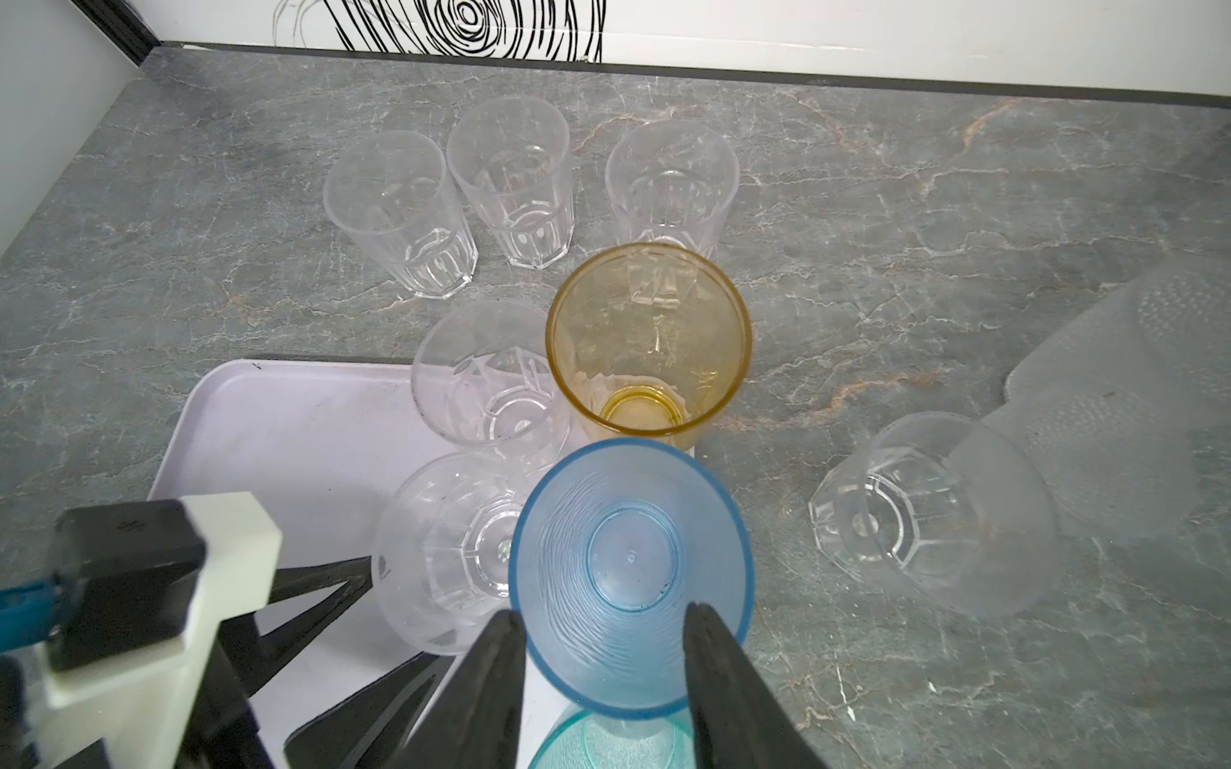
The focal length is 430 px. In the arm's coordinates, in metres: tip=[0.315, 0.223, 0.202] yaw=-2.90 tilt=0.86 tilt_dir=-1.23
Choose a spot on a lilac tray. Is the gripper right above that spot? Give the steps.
Lilac tray: at (300, 412)
Where the gripper would land: (617, 605)
Gap right in the picture: about -0.249 m
Gap up in the picture: about 0.116 m
Picture right, in the arm's axes = (cos(yaw), sin(yaw)) = (cos(-2.90), sin(-2.90)) = (-0.971, -0.239)
Picture up, in the arm's axes = (-sin(yaw), cos(yaw)) = (0.239, -0.971)
Move = gap right * picture right + gap up * picture up = -0.249 * (-0.971, -0.239) + 0.116 * (0.239, -0.971) = (0.270, -0.053) m
New position = tip + move = (0.315, 0.223) + (0.270, -0.053) = (0.585, 0.170) m
Distance to move = sqrt(0.270^2 + (-0.053)^2) = 0.275 m
Lined up (within 0.02 m)? 0.275 >= 0.02, so no
